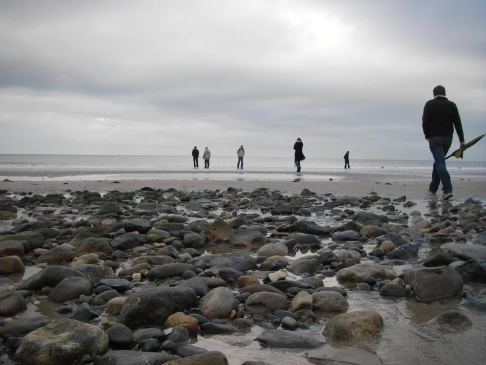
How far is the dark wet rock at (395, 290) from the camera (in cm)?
286.5
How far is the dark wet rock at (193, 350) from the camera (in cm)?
192.9
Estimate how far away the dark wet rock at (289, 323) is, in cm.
230.3
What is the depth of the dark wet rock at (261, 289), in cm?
281.6
